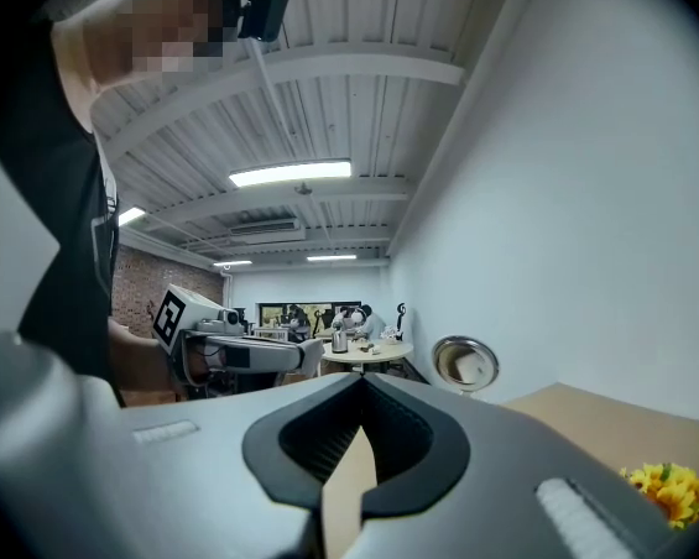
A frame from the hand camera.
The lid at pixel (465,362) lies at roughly 308 mm from the camera.
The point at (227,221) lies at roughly 3434 mm from the camera.
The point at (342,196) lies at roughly 2293 mm from the camera.
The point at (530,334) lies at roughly 697 mm from the camera.
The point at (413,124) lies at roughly 1452 mm from the camera.
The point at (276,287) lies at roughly 4713 mm from the camera.
